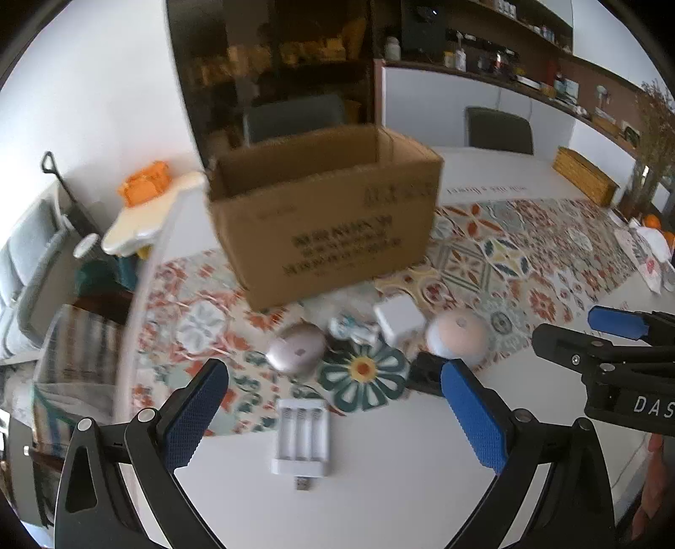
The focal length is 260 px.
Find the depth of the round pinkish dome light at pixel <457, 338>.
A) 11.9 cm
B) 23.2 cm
B)
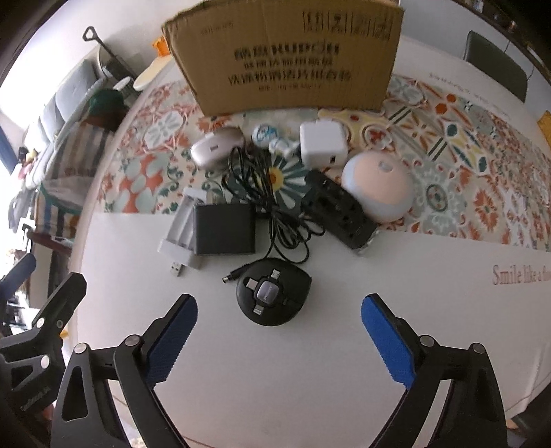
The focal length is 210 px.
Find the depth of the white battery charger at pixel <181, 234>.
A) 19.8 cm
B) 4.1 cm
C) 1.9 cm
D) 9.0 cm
A)
